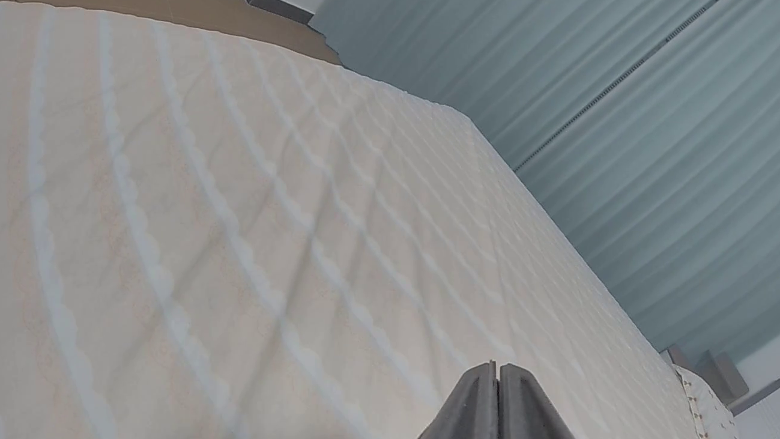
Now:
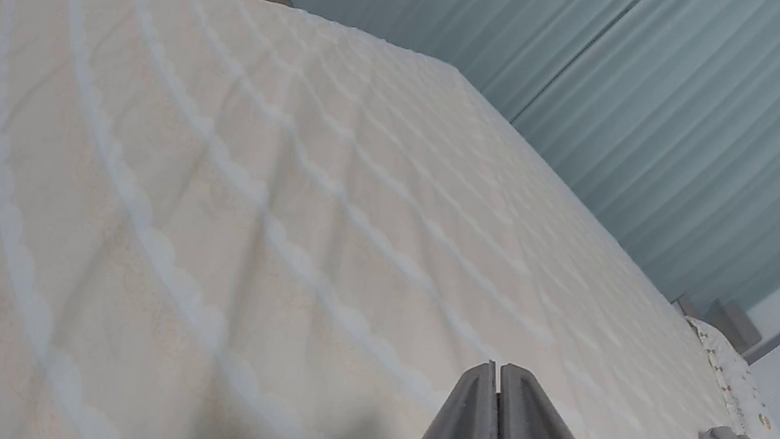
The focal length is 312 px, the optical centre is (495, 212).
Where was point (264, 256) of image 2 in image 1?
[309, 264]
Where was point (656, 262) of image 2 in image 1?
[647, 311]
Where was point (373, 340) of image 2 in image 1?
[374, 328]
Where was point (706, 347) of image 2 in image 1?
[688, 394]
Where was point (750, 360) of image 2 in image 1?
[735, 411]
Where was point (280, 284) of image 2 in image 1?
[318, 283]
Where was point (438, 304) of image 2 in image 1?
[423, 313]
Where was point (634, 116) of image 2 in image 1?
[630, 171]
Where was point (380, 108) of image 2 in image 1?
[397, 159]
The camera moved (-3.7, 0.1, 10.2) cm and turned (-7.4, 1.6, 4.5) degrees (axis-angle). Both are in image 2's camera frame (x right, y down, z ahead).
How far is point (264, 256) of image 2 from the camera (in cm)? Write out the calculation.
Match in image 1: (309, 264)
Lens distortion: too large to triangulate
Estimated depth ≈ 16.8 cm
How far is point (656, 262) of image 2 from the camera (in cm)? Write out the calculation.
Match in image 1: (647, 311)
Lens distortion: too large to triangulate
Estimated depth ≈ 149.5 cm
